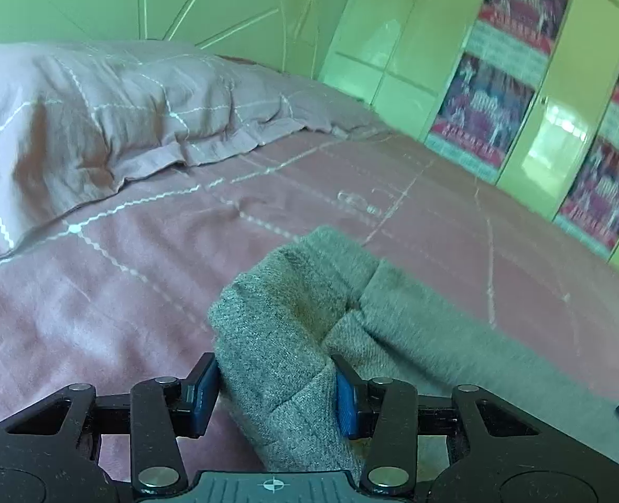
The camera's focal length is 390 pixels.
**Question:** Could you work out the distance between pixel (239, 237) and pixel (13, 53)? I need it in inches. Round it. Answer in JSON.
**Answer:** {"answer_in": 11}

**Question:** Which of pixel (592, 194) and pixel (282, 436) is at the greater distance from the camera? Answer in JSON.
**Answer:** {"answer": "pixel (592, 194)"}

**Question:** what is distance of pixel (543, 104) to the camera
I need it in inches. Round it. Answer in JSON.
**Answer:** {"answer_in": 60}

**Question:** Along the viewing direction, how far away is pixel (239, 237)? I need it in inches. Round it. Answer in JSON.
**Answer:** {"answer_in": 12}

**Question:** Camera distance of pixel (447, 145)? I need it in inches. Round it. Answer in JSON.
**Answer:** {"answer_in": 70}

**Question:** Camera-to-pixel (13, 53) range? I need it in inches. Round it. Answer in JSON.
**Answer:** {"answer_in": 10}

